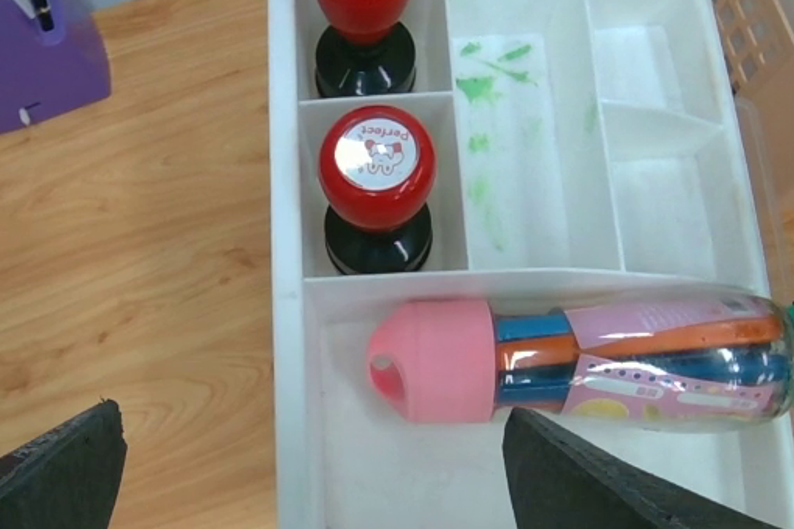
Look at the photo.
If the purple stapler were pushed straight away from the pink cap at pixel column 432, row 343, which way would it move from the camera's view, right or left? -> left
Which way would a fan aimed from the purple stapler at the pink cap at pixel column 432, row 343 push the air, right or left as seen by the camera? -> right
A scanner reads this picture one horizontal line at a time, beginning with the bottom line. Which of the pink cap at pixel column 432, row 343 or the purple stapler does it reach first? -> the pink cap
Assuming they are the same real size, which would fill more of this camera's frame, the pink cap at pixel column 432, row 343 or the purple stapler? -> the pink cap
